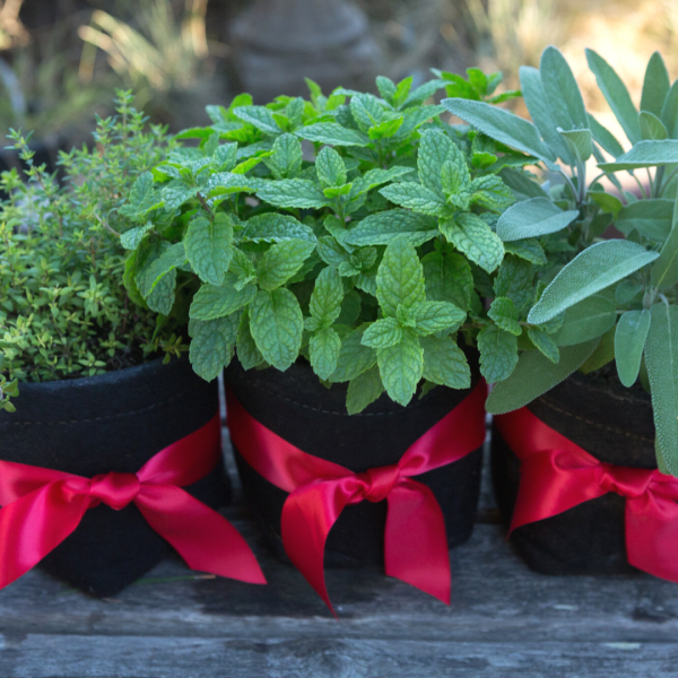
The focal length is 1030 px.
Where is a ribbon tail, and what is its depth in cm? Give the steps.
Location: (312, 529)
Edge pixels: (315, 483), (332, 614)
Size in the image = sqrt((332 - 315)^2 + (614 - 483)^2) = 132 px
Real size ≈ 7.4 cm
Depth = focal length * real size / size in the image = 1030 * 7.4 / 132 = 57.7 cm
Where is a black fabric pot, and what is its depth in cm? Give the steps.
Location: (354, 452)
Edge pixels: (227, 384), (476, 506)
Size in the image = sqrt((476 - 227)^2 + (506 - 384)^2) = 277 px
Real size ≈ 15.4 cm
Depth = focal length * real size / size in the image = 1030 * 15.4 / 277 = 57.3 cm
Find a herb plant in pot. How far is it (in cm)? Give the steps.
Location: (342, 313)
Edge pixels: (311, 87), (388, 571)
Size in the image = sqrt((388 - 311)^2 + (571 - 87)^2) = 490 px
Real size ≈ 25.5 cm
Depth = focal length * real size / size in the image = 1030 * 25.5 / 490 = 53.6 cm
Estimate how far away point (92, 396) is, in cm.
53.4
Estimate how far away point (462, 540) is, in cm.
63.4
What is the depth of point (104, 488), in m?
0.560
